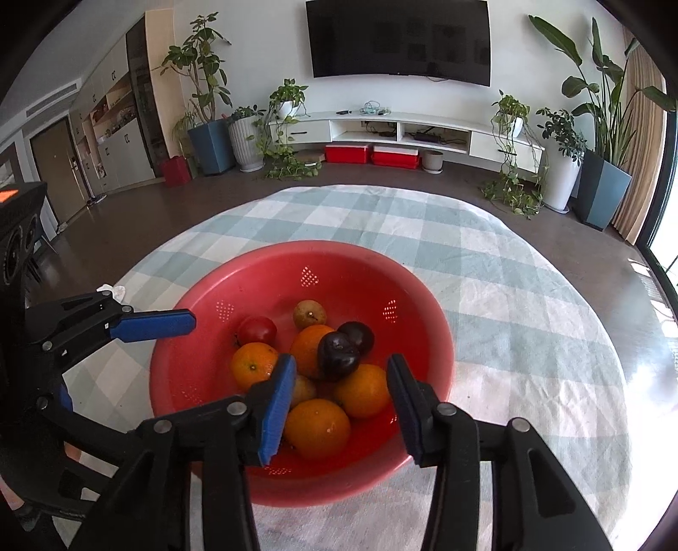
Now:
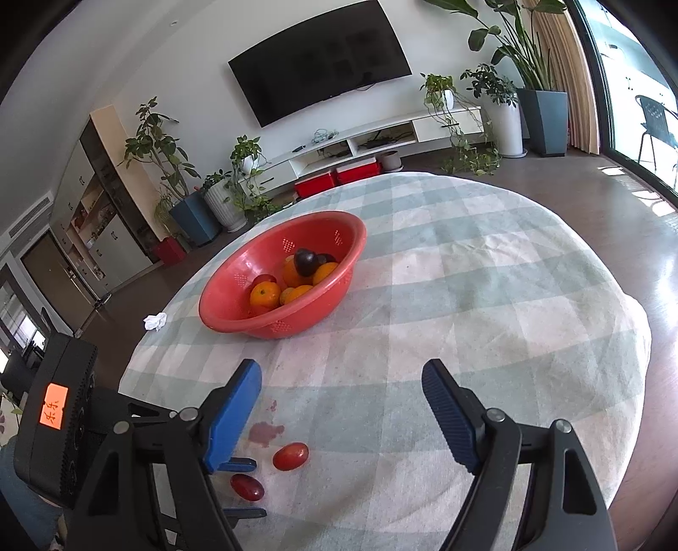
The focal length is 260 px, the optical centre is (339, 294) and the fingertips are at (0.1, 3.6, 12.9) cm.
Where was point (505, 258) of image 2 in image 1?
[570, 425]
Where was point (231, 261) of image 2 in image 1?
[219, 276]
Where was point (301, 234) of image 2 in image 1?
[334, 273]
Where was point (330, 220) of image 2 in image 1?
[386, 276]
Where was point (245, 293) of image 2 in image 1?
[227, 333]
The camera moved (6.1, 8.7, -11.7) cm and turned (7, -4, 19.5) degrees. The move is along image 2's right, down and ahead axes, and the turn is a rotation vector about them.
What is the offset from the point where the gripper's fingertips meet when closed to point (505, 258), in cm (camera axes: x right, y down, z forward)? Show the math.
Match in image 1: (570, 425)
Lens distortion: too large to triangulate
Estimated depth ≈ 22.1 cm
Right of the camera ≈ 16.7 cm
Down from the camera ≈ -3.6 cm
Offset = (right, down, depth) - fingertips = (16.7, -3.6, 22.1) - (0.1, 3.6, 12.9) = (16.6, -7.2, 9.2) cm
Between the fingers? no
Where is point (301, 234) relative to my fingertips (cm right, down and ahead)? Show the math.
Match in image 1: (334, 273)
Lens distortion: small
Without the rotation = (334, 273) rotated by (-7, 4, -19.5) degrees = (350, 304)
Disparity in y = 304 - 234 = 70 px
Pixels from centre = 304 - 294 = 10 px
Depth = (focal length * move down - pixels from centre * move ahead) / disparity = (260 * 8.7 - 10 * (-11.7)) / 70 = (2262 - (-117)) / 70 = 2379 / 70 = 34.0 cm
Right of the camera ≈ -5.2 cm
Down from the camera ≈ -8.0 cm
Offset = (right, down, depth) - fingertips = (-5.2, -8.0, 34.0) - (0.1, 3.6, 12.9) = (-5.3, -11.6, 21.1) cm
Between the fingers? no
